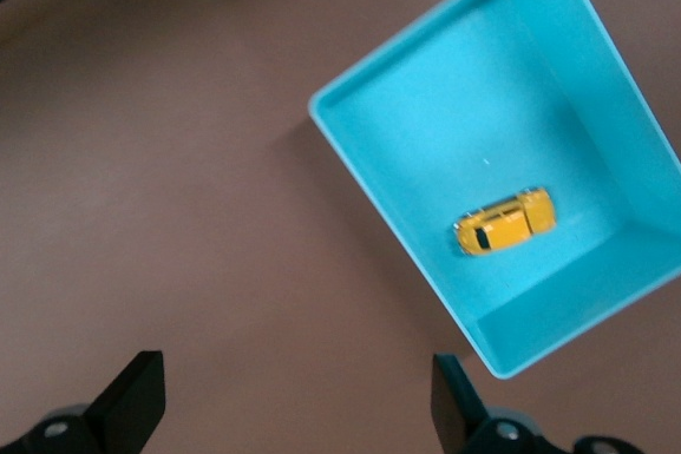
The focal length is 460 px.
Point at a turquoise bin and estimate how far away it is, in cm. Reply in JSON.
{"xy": [504, 94], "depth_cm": 49.1}
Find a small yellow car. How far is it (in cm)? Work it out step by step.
Position in the image: (504, 224)
Endpoints: (459, 241), (553, 204)
Size in the image = √((553 − 459)² + (241 − 204)²) = 101 px
True size ≈ 10.7 cm
Distance = focal length × true size / size in the image = 460 × 10.7 / 101 = 48.7 cm
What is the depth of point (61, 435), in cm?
10.2
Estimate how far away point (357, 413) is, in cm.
55.3
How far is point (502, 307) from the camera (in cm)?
52.9
